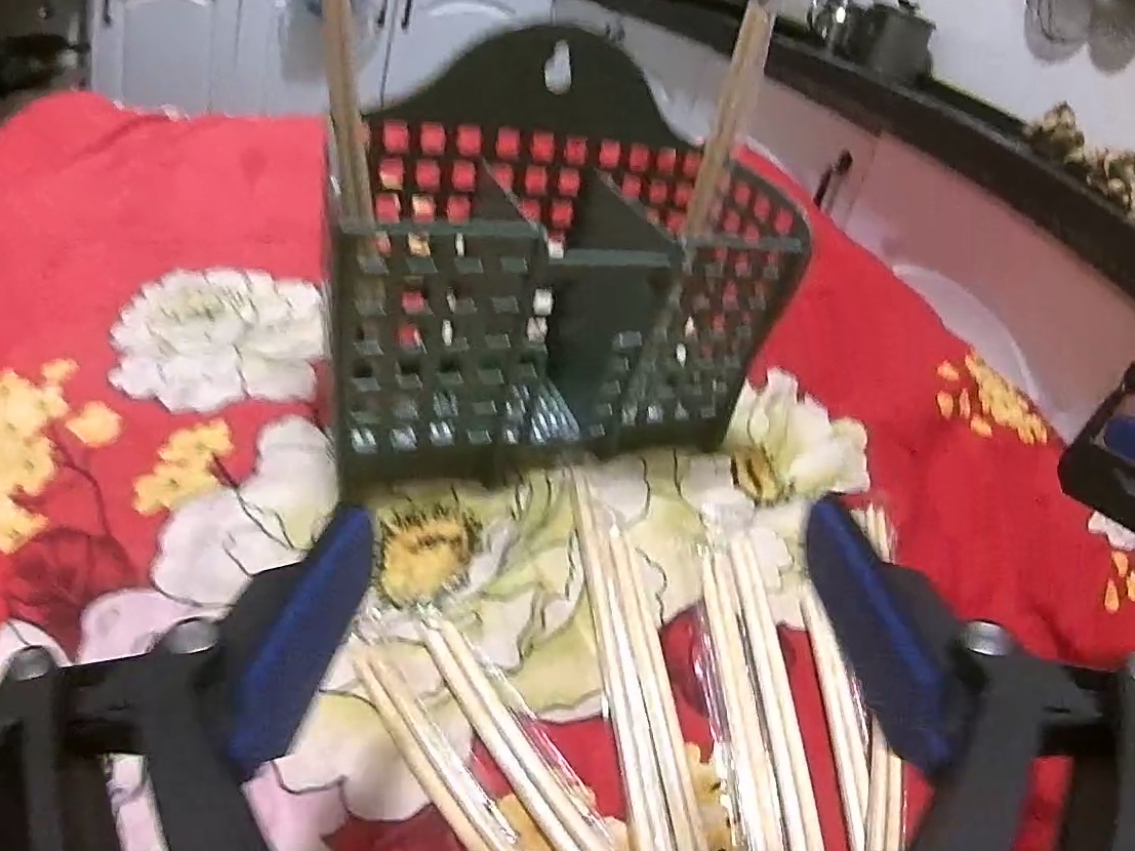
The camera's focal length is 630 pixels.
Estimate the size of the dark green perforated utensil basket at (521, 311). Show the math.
Actual span ≈ 16.6 cm
Edges: (545, 26), (580, 454)
Span in pixels = √((580 − 545)² + (454 − 26)²) = 429 px
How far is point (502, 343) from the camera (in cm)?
20.4
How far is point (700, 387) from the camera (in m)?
0.260
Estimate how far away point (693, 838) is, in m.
0.137
